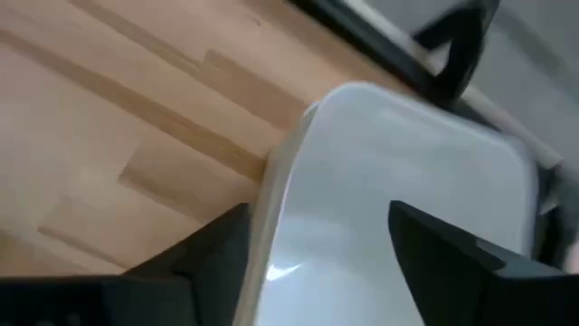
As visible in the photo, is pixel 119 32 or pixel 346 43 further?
pixel 346 43

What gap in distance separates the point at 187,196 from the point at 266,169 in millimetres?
59

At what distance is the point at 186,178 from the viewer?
0.204 meters

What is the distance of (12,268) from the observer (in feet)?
0.559

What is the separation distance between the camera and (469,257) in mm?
65

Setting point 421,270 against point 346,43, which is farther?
point 346,43

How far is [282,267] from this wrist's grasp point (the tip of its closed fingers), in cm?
12.6

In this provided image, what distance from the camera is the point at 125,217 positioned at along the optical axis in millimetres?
191

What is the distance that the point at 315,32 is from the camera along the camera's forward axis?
0.242m

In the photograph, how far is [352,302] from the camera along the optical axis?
239 millimetres

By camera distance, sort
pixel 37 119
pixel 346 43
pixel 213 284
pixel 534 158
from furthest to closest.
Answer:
pixel 534 158, pixel 346 43, pixel 37 119, pixel 213 284

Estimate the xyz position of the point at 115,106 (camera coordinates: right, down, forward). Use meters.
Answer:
(-0.121, -0.038, 0.192)

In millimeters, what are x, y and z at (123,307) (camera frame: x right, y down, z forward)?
(-23, 19, 38)

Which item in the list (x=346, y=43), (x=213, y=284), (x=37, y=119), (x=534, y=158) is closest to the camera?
(x=213, y=284)

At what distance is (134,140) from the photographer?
19.5 cm

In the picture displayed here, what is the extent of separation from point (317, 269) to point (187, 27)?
0.671 feet

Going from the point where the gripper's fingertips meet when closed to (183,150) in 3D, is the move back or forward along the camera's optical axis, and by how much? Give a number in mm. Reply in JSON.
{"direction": "forward", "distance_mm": 95}

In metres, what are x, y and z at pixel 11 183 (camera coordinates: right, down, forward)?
(-0.170, 0.012, 0.173)

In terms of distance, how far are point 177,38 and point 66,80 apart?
7.5 centimetres

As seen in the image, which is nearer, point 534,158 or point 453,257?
point 453,257

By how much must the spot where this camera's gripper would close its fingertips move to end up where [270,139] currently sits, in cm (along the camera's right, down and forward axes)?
(-3.1, -3.6, 11.5)

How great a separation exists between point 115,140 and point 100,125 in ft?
0.043

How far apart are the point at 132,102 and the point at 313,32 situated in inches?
5.84

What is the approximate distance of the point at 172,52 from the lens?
20.6 centimetres

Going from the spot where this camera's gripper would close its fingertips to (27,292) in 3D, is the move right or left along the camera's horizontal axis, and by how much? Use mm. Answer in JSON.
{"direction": "left", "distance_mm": 42}

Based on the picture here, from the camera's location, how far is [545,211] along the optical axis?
30.7 centimetres

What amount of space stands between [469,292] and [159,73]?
0.213m
